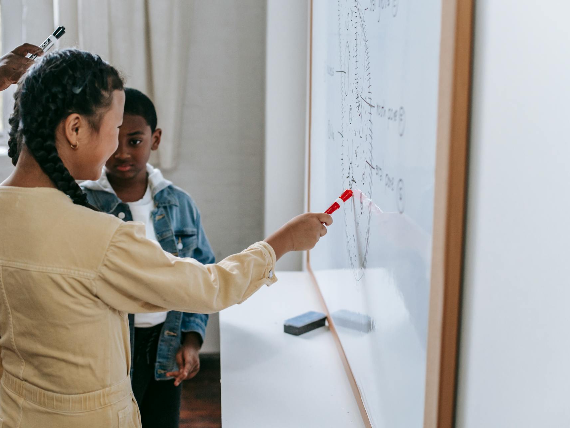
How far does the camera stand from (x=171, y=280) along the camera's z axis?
32.7 inches

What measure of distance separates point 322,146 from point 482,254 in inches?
41.0

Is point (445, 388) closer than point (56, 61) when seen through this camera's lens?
Yes

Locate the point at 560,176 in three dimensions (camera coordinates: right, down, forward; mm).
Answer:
(205, -28, 425)

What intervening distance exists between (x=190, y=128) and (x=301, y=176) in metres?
0.61

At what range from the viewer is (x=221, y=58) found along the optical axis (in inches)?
94.9

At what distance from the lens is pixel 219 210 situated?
8.30 feet

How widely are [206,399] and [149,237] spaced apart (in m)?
1.16

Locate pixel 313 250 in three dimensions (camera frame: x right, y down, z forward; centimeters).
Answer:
(9, 11, 177)

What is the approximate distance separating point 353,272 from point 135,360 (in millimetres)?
645

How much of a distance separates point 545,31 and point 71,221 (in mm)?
651

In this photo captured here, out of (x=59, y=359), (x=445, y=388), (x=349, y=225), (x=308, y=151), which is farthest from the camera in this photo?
(x=308, y=151)

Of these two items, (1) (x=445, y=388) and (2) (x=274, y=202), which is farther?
(2) (x=274, y=202)

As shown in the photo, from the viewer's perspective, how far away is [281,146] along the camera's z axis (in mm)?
2106

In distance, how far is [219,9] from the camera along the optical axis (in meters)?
2.38

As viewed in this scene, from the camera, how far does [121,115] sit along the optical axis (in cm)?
92

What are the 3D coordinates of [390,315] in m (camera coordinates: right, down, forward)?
(0.15, 0.15, 0.83)

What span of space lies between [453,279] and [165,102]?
6.27ft

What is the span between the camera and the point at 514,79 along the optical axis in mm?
475

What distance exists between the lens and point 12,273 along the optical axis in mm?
839

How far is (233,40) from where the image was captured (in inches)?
94.5

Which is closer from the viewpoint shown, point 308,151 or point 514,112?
point 514,112

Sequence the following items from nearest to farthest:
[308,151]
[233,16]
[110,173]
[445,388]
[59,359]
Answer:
1. [445,388]
2. [59,359]
3. [110,173]
4. [308,151]
5. [233,16]
